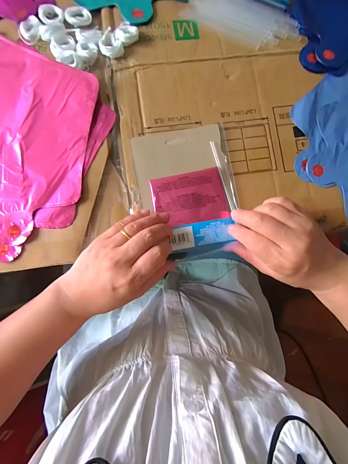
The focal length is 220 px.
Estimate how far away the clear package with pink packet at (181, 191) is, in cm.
27.8
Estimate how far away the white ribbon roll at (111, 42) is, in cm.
29.2
